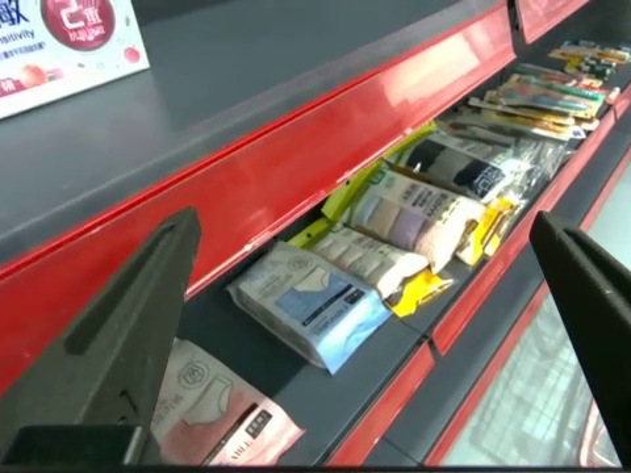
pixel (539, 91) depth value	103.5 centimetres
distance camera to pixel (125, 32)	20.6 centimetres
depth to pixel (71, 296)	13.5 centimetres
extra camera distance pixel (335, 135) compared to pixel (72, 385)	12.5 centimetres
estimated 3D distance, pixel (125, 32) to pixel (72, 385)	18.4 centimetres
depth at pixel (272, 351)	57.4 centimetres
